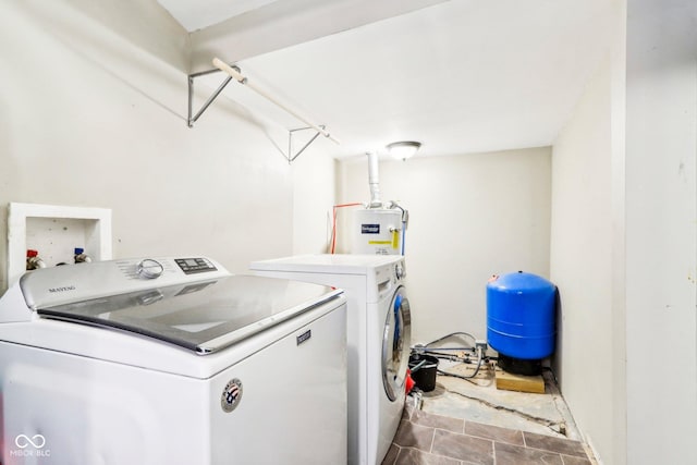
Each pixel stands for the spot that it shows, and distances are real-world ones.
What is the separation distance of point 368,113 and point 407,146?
75cm

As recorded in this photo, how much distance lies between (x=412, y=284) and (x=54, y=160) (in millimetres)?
2994

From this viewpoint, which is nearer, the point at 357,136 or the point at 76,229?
the point at 76,229

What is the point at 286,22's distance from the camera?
1.29 metres

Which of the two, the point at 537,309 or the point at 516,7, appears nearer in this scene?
the point at 516,7

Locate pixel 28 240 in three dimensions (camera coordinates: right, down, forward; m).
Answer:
(-0.99, 0.02, 0.95)

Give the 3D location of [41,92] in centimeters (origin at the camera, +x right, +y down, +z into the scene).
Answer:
(-98, -45, 98)

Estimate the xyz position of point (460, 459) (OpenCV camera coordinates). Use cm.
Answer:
(61, 125, 169)

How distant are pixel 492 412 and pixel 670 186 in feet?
5.90

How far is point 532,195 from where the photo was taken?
2963mm

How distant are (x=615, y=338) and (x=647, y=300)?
0.60 ft

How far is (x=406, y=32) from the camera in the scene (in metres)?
1.34

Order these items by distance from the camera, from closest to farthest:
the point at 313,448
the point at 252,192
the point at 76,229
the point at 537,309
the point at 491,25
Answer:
the point at 313,448, the point at 76,229, the point at 491,25, the point at 252,192, the point at 537,309

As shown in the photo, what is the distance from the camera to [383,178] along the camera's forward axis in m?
3.46

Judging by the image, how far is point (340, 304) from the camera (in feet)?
3.63

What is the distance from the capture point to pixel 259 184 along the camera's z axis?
2.04 m

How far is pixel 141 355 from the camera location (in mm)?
582

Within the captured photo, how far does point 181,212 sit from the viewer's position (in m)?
1.47

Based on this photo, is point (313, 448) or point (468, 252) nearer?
point (313, 448)

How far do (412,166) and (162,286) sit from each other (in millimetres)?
2818

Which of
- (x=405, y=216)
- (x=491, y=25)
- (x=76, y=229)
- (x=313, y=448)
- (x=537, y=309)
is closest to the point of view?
(x=313, y=448)

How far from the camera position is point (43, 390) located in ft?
2.24

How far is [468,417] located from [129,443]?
83.3 inches
